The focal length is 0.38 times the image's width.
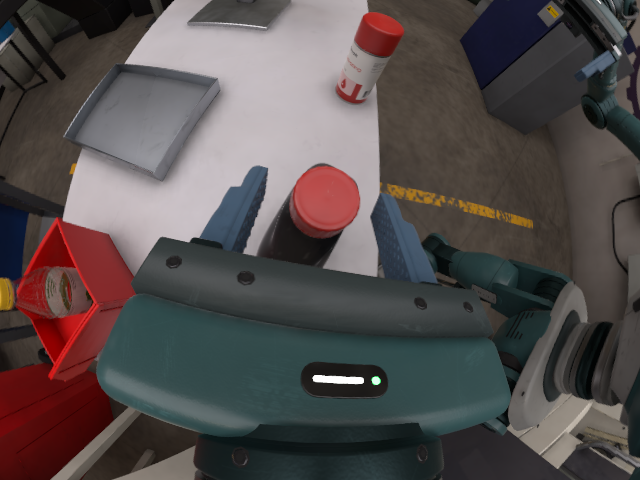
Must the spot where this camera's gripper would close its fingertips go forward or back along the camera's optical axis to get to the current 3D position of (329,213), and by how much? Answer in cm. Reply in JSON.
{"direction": "back", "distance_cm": 2.0}

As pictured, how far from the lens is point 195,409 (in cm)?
3.3

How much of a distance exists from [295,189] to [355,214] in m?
0.036

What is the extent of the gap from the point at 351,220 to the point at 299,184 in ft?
0.113

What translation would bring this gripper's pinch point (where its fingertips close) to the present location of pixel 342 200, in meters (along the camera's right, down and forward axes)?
(0.011, 0.008, -0.017)

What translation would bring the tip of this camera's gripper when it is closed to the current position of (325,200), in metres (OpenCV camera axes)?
(0.002, 0.008, -0.019)

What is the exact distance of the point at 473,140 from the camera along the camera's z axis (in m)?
1.427

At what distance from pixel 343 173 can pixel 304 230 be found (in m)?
0.040

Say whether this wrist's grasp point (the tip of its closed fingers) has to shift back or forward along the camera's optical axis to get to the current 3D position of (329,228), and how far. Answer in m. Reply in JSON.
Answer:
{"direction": "back", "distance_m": 0.021}

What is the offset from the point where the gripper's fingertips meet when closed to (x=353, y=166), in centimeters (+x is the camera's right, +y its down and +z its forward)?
(5.4, -9.2, 23.5)

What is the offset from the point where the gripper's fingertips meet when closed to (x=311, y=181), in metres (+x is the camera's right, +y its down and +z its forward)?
(-0.006, -0.003, -0.019)

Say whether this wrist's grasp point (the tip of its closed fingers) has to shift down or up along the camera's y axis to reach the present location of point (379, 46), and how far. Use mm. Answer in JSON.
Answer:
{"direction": "up", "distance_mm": 244}

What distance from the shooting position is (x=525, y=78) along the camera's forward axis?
104.2 centimetres

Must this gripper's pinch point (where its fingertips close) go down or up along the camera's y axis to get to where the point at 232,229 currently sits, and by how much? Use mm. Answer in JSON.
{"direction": "down", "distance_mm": 26}

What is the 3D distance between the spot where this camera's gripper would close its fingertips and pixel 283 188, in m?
0.223

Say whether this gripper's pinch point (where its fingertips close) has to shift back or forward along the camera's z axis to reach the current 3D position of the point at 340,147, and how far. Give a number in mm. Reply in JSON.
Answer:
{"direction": "forward", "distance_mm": 236}

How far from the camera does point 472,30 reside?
1.445 meters

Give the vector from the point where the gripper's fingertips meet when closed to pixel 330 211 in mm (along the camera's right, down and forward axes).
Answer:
(4, 14, -19)

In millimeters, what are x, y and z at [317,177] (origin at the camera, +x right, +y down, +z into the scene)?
(-1, -35, 132)

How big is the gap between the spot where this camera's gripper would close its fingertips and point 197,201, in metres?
0.264
